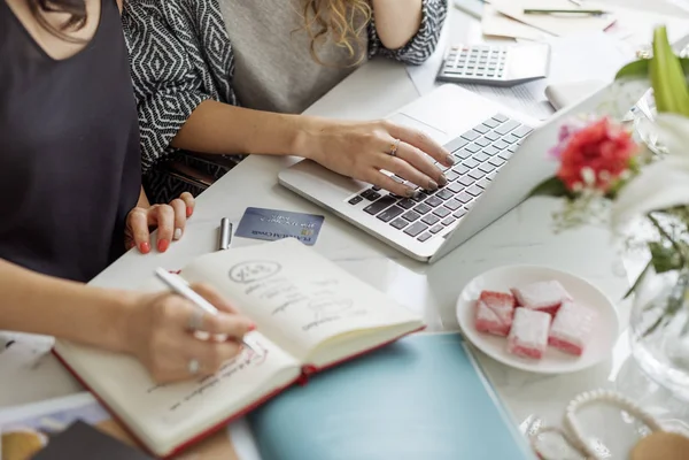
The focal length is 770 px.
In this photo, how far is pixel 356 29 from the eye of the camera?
1296mm

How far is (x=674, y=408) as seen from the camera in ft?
2.38

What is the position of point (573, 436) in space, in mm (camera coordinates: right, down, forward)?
(204, 183, 681)

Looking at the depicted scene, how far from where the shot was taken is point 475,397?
2.32 feet

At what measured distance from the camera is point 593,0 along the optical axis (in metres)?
1.46

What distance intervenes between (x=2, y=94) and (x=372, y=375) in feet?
1.74

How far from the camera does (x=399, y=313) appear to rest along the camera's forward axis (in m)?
0.76

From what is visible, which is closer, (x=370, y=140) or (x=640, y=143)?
(x=640, y=143)

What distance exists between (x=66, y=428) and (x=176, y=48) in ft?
2.18

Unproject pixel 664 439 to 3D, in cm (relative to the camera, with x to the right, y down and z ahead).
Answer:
(28, 18, 67)

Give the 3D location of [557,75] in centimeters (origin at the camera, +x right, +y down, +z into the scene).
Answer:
(35, -25, 125)

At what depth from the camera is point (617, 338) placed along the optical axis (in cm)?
77

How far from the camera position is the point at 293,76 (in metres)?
1.32

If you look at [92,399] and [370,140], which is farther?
[370,140]

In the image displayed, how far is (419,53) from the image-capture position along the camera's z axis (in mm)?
1285

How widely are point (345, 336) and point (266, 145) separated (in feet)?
1.43

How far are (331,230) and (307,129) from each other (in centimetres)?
20

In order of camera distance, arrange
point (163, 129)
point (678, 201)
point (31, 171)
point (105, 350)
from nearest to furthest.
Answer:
point (678, 201) → point (105, 350) → point (31, 171) → point (163, 129)

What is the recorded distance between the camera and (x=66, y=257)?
1.04 metres

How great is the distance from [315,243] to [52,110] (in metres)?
0.36

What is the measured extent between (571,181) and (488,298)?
26 centimetres

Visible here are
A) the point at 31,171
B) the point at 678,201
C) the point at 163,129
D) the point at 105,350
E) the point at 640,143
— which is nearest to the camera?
the point at 678,201

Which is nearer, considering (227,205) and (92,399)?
(92,399)
